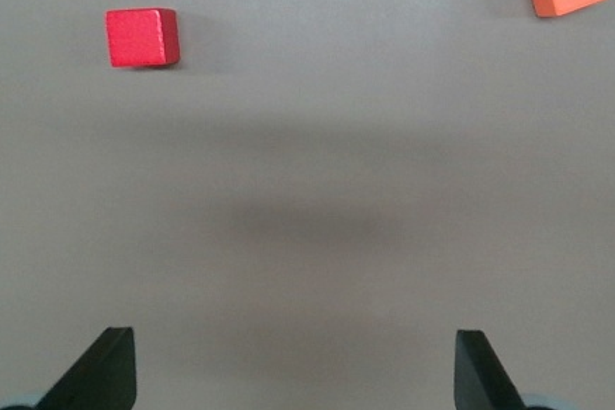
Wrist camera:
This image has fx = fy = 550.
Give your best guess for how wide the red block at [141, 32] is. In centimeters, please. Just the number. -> 5.9
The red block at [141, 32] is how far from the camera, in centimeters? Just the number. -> 47.4
